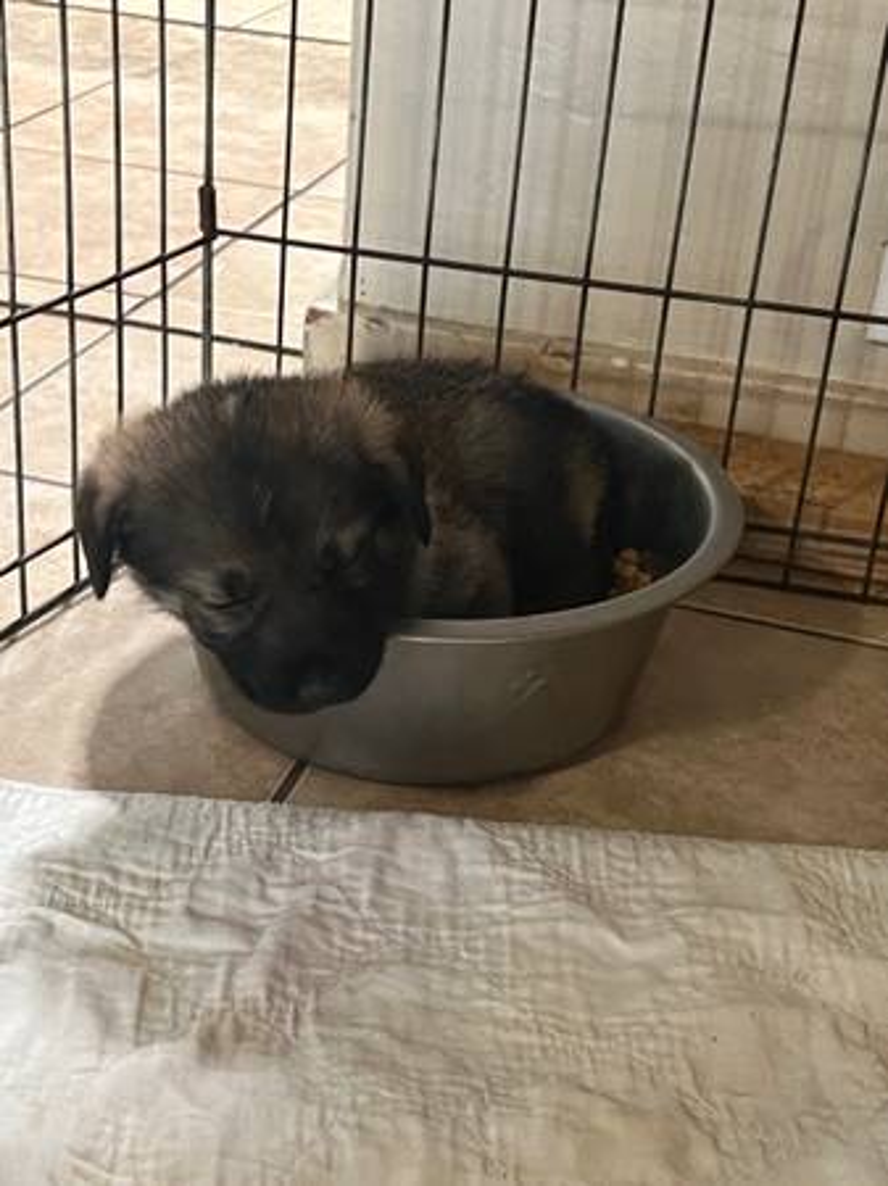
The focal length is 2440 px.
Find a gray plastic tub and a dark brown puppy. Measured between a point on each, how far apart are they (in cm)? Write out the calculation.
Gray plastic tub: at (525, 657), depth ≈ 112.9 cm
Dark brown puppy: at (346, 515), depth ≈ 110.9 cm
Difference across the image ≈ 10.5 cm
Depth difference = 112.9 - 110.9 = 2.0 cm
Total distance = √(difference across the image² + depth difference²) = √(10.5² + 2.0²) = 10.7 cm
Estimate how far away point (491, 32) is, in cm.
140.2
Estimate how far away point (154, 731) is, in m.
1.235
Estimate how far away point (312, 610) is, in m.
1.090
